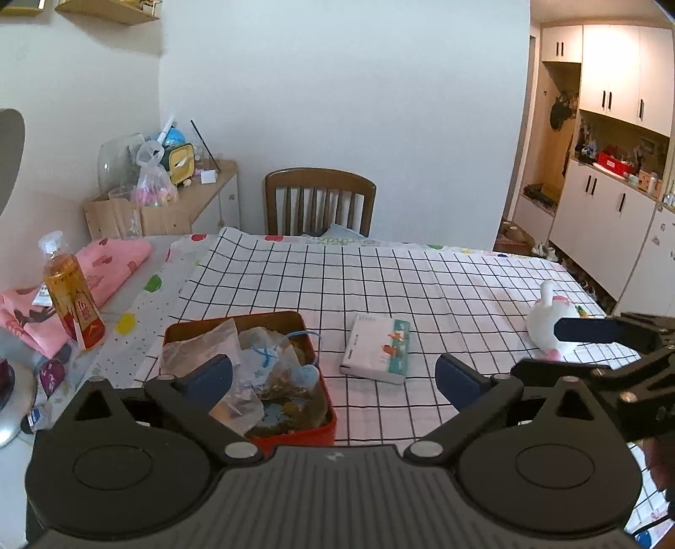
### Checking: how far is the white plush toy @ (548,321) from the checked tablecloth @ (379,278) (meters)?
about 0.326m

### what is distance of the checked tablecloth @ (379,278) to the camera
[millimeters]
about 609mm

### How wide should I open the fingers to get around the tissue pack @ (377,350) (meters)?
about 0.085m

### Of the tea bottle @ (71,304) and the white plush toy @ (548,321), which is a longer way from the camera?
the white plush toy

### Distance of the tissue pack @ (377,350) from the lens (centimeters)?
about 41.7cm

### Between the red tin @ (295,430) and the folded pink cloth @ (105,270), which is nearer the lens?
the red tin

